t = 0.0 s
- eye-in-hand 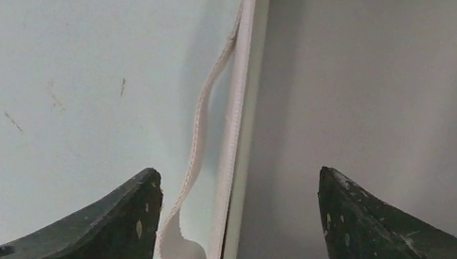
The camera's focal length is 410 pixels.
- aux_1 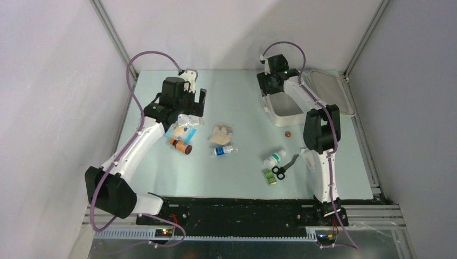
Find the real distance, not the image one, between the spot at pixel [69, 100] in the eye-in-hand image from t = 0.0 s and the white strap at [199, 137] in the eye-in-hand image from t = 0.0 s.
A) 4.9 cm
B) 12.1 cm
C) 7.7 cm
C) 7.7 cm
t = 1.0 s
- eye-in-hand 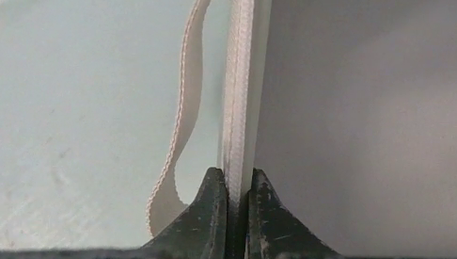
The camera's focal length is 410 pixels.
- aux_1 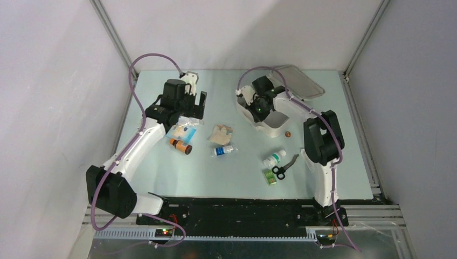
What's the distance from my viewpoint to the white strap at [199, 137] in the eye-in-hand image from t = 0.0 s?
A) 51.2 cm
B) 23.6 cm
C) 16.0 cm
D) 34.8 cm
B) 23.6 cm
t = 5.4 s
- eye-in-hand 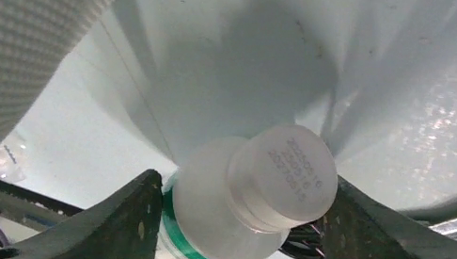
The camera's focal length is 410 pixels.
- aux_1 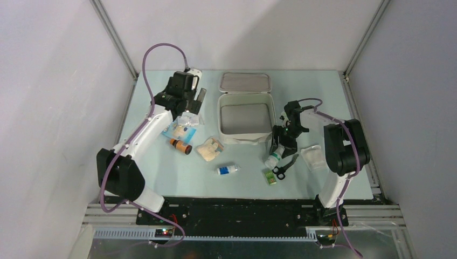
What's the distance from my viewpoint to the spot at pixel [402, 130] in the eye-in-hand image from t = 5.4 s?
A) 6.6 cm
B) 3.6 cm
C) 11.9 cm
C) 11.9 cm
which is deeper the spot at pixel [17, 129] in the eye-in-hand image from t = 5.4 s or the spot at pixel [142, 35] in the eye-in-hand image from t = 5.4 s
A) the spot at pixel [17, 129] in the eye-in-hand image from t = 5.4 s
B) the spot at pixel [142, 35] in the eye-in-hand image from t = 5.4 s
A) the spot at pixel [17, 129] in the eye-in-hand image from t = 5.4 s
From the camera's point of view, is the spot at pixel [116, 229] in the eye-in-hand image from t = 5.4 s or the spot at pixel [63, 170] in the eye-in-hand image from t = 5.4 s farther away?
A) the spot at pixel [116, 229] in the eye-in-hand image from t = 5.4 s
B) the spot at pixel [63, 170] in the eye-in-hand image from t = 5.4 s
B) the spot at pixel [63, 170] in the eye-in-hand image from t = 5.4 s
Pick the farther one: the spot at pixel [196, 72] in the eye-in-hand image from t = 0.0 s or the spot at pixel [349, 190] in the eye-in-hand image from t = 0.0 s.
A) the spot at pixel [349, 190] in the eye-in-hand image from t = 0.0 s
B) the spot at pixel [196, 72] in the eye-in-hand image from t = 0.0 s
B) the spot at pixel [196, 72] in the eye-in-hand image from t = 0.0 s
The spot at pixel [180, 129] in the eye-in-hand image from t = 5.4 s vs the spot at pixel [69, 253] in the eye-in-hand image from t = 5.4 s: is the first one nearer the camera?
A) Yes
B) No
B) No
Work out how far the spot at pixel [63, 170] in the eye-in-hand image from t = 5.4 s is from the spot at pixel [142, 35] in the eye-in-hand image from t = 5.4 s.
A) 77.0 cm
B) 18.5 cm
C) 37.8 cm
B) 18.5 cm
